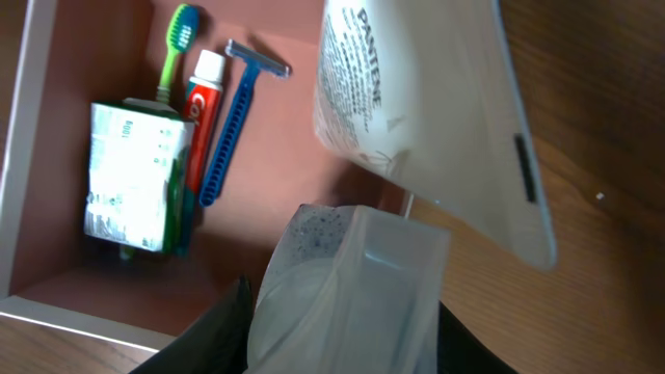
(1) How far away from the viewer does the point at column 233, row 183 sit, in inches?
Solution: roughly 9.7 inches
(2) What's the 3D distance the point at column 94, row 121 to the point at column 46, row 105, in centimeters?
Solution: roughly 3.0 centimeters
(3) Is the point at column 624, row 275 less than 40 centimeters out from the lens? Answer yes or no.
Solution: yes
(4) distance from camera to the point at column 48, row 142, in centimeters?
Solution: roughly 17.7 centimeters
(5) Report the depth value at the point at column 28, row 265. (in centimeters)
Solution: roughly 18.6 centimeters
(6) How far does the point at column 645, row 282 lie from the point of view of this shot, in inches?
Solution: roughly 10.1 inches
